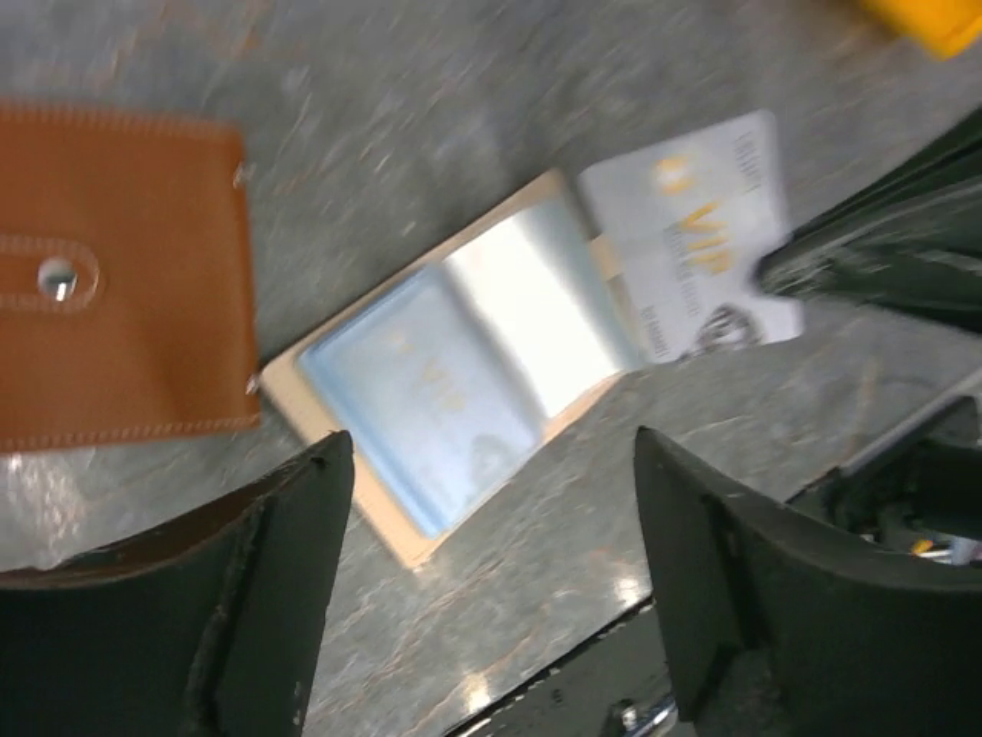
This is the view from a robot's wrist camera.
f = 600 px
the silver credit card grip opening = 5.4 centimetres.
